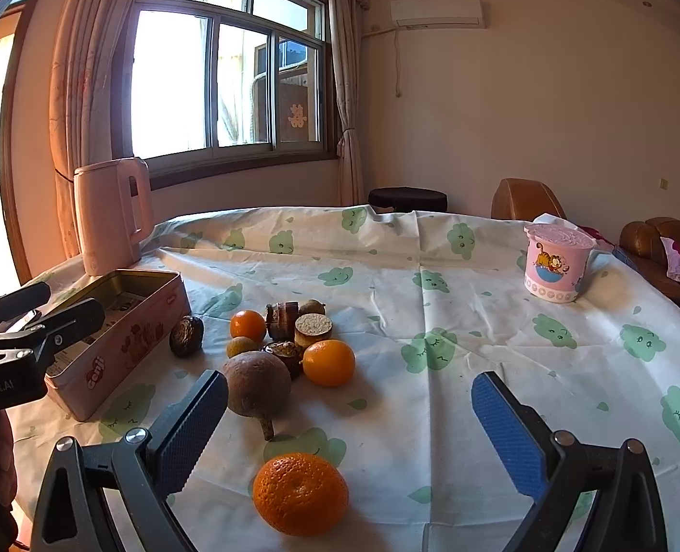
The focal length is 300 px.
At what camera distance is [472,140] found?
206.6 cm

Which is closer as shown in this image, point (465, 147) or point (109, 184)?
point (109, 184)

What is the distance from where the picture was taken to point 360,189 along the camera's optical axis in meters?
2.45

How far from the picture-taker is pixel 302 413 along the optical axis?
0.624 ft

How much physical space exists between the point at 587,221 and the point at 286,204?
7.906 ft

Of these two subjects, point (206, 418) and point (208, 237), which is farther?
point (208, 237)

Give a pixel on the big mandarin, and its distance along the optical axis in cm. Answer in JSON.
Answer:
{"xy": [301, 494], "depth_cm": 10.5}

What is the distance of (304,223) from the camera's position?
1.601 feet

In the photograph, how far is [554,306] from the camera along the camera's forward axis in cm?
30.1

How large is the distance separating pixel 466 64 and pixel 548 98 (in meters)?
0.73

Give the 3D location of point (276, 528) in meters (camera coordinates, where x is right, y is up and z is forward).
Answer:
(-0.031, -0.117, 0.099)

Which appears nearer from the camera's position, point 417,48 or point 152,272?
point 152,272

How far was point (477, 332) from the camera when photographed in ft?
0.87

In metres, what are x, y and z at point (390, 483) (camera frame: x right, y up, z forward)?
(0.028, -0.117, 0.135)

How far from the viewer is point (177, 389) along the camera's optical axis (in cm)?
20.3

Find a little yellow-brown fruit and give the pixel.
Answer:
[241,347]

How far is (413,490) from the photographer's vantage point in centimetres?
12.9

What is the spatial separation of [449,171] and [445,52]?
1093mm

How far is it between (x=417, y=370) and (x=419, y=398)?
31 millimetres
